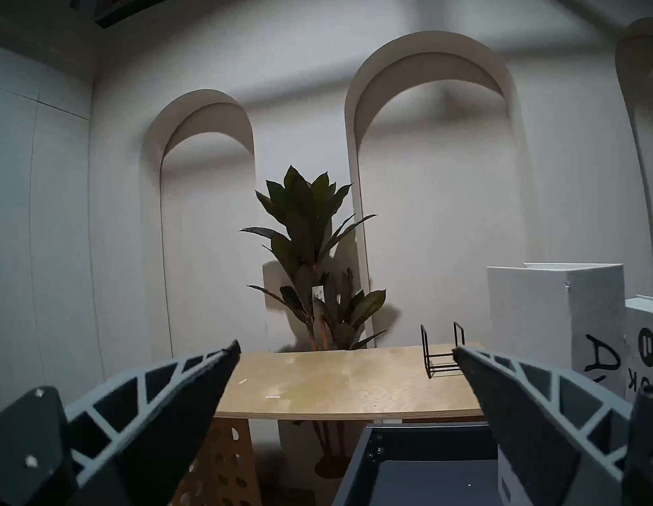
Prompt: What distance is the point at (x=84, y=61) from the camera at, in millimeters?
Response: About 1915 mm

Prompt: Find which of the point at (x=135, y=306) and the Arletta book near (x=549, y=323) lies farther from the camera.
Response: The point at (x=135, y=306)

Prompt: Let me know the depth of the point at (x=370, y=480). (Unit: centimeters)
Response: About 38.6 cm

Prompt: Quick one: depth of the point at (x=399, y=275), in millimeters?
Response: About 1630 mm

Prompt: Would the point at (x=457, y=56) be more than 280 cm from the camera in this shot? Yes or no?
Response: No

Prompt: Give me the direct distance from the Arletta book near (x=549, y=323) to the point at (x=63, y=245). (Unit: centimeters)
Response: About 233.8 cm

